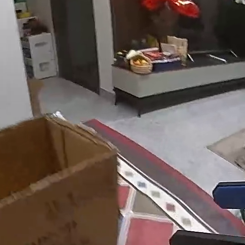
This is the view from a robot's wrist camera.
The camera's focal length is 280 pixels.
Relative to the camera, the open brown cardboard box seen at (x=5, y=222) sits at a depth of 0.2 meters.
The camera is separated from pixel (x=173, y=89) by 2.6 meters.
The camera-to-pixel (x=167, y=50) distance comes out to 2.6 meters.
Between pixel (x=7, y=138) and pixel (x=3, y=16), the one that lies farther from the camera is pixel (x=3, y=16).
